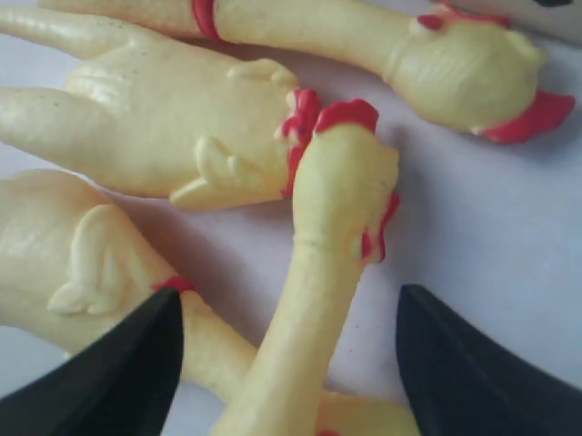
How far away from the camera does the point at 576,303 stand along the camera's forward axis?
0.604 feet

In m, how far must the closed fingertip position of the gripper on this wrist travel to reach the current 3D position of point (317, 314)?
0.049

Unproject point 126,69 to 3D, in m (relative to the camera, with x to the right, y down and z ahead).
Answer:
(-0.072, -0.057, 0.199)

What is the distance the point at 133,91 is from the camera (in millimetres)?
195

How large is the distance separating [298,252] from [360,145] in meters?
0.051

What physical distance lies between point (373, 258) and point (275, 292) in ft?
0.199

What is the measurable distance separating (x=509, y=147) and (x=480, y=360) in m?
0.148

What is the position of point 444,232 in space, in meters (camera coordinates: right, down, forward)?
(0.071, 0.015, 0.206)

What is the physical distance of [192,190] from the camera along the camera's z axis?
0.640 ft

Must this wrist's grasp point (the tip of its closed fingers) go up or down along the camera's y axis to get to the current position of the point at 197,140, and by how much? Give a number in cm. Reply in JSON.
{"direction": "up", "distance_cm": 5.8}

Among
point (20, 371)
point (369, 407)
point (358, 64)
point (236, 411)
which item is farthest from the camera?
point (20, 371)

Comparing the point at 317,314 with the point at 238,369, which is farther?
the point at 238,369

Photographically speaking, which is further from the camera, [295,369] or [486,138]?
[486,138]

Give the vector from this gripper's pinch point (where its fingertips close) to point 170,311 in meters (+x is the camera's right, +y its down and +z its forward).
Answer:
(-0.030, -0.007, -0.014)

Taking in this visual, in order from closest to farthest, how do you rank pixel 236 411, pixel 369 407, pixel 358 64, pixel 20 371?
pixel 236 411 → pixel 369 407 → pixel 358 64 → pixel 20 371

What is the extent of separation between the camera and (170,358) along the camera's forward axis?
10.7 cm

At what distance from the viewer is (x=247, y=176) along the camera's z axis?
0.187m

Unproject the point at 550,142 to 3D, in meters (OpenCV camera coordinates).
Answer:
(0.114, -0.025, 0.197)

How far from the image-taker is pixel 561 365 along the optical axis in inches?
7.19

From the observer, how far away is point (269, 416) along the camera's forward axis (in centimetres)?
15.2

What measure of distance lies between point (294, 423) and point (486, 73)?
0.149 metres

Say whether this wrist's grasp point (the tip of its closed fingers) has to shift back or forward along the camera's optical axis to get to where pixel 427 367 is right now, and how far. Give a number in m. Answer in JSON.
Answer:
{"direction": "back", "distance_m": 0.023}

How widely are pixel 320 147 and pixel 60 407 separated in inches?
5.25

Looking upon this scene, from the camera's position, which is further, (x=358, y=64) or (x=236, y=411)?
(x=358, y=64)

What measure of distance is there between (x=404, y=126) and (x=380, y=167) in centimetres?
4.2

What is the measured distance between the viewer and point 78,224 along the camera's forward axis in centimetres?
20.2

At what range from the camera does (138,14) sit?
0.221 m
